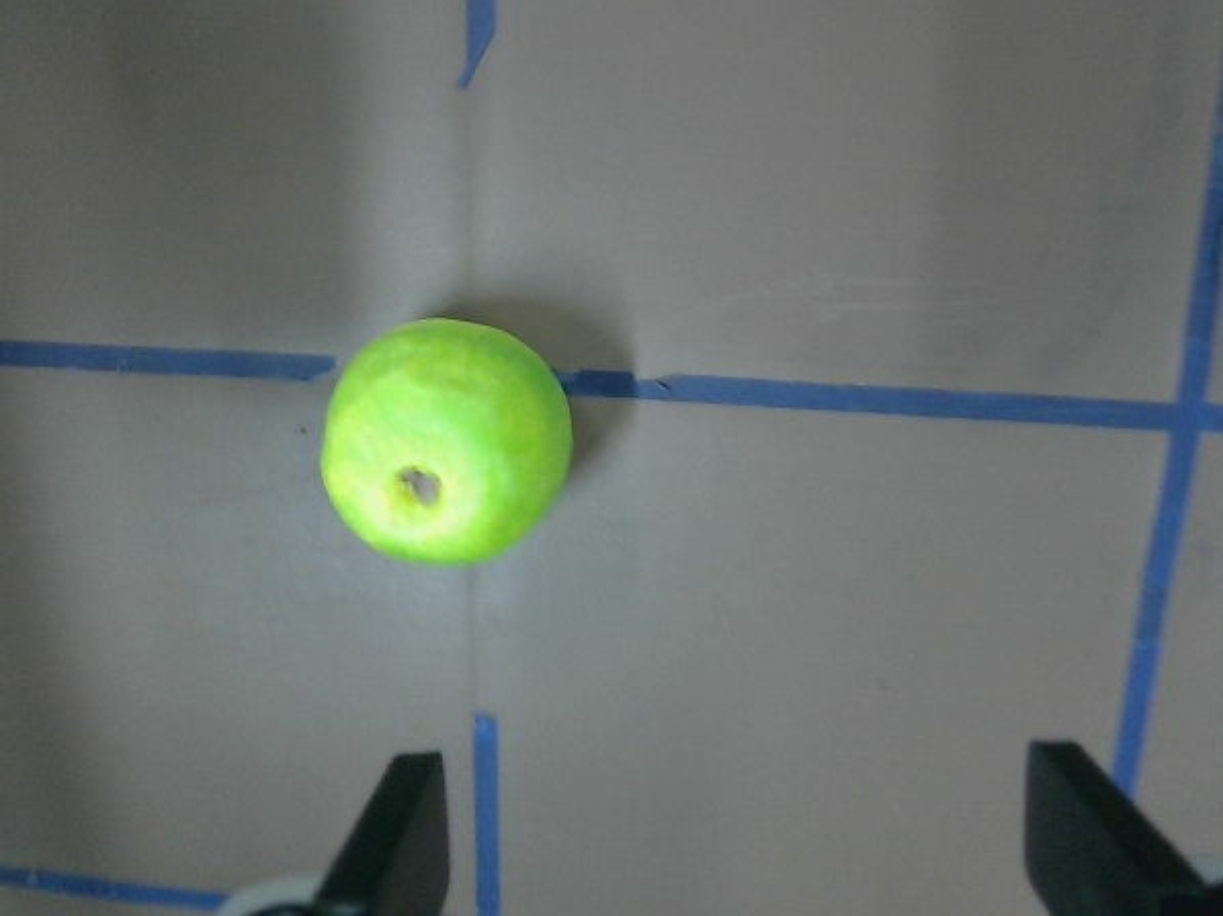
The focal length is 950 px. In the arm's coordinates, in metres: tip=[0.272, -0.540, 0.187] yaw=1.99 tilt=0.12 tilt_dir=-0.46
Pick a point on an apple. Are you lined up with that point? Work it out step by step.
Apple: pixel (447, 435)
Spot straight below the gripper: (742, 486)
Error right in the picture ≈ -0.086 m
Error up in the picture ≈ 0.032 m
Picture right, in the arm's axes = (cos(yaw), sin(yaw)) = (cos(1.99), sin(1.99)) = (-0.407, 0.913)
Picture up, in the arm's axes = (-sin(yaw), cos(yaw)) = (-0.913, -0.407)
Move = error right × picture right + error up × picture up = -0.086 × (-0.407, 0.913) + 0.032 × (-0.913, -0.407) = (0.006, -0.092) m
Goal = tip + move = (0.272, -0.540) + (0.006, -0.092) = (0.278, -0.632) m
Distance to move = √(0.006² + (-0.092)²) = 0.092 m
Lined up (within 0.02 m)? 0.092 ≥ 0.02, so no
